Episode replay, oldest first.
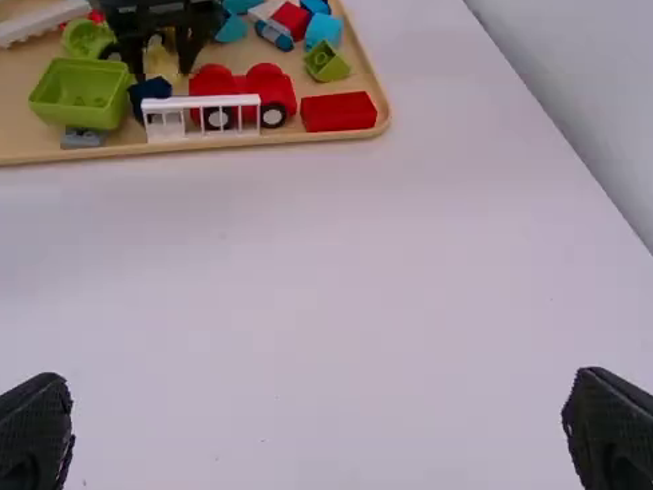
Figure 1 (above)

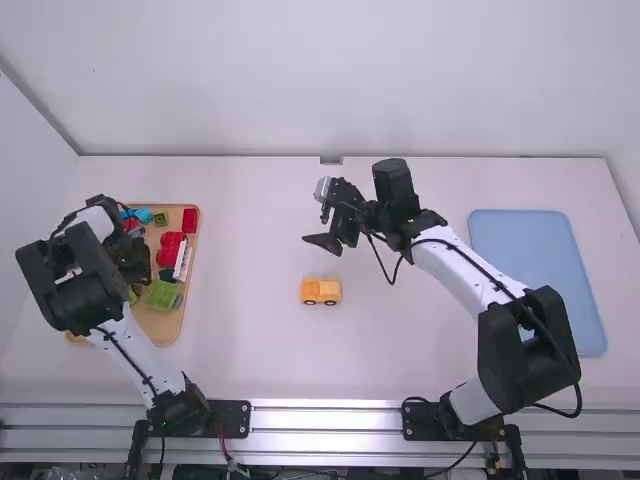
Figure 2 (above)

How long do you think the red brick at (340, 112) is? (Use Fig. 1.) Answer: 0.069 metres
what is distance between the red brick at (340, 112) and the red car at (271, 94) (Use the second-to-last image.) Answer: 0.064 metres
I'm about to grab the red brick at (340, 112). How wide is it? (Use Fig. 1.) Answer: 0.036 metres
